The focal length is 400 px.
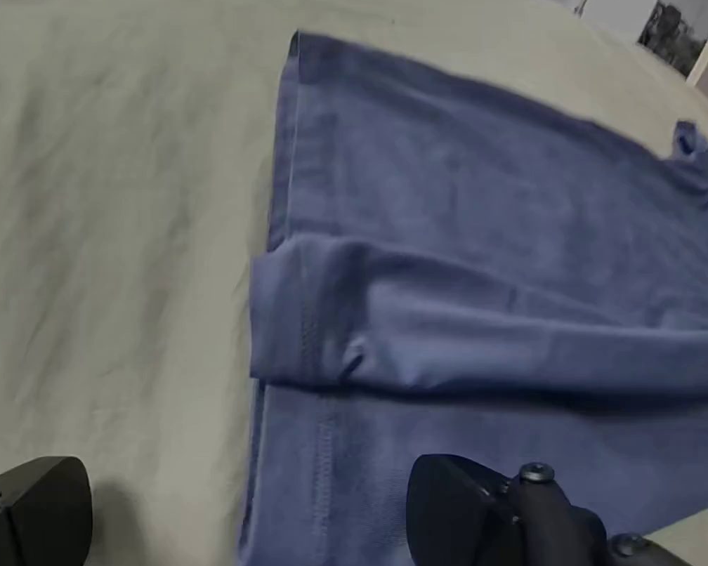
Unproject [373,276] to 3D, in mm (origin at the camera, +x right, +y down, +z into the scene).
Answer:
(7, -2, 146)

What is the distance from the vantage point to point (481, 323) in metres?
0.15

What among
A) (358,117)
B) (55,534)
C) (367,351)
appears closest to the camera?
(55,534)

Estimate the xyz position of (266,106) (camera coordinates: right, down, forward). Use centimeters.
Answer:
(-4.3, -9.5, 19.7)

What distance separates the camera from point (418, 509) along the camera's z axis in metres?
0.10

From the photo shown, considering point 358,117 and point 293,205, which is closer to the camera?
point 293,205

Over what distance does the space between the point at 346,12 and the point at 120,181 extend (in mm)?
281

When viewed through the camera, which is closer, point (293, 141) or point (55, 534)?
point (55, 534)

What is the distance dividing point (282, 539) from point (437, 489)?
0.04 m

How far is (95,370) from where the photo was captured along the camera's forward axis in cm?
10.4

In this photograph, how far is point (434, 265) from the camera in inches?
6.20

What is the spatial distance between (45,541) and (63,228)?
11.8 centimetres

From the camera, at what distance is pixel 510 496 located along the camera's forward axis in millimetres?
75

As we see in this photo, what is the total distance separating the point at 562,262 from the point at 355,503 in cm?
15.4

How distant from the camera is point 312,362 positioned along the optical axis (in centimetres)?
12.4

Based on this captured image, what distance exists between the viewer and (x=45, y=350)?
101 millimetres

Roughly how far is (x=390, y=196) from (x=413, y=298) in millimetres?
54

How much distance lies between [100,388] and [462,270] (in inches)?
5.53

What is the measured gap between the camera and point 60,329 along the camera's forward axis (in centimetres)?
10.7

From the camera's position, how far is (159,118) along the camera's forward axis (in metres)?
0.17

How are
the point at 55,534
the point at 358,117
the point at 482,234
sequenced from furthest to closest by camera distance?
1. the point at 358,117
2. the point at 482,234
3. the point at 55,534

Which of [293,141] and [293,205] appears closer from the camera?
[293,205]

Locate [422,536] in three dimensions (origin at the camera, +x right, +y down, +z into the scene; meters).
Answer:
(0.022, 0.067, 0.094)
